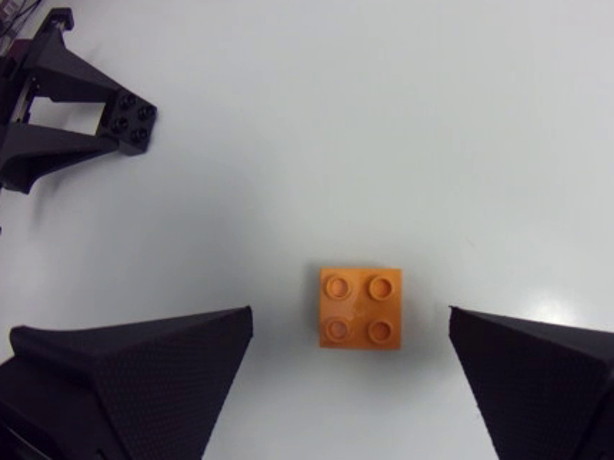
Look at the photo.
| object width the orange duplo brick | 3.0 centimetres |
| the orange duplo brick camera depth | 12.2 centimetres |
